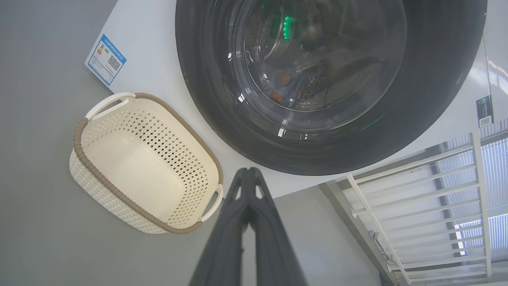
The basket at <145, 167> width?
28.0 centimetres.

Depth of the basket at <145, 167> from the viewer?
48.4 centimetres.

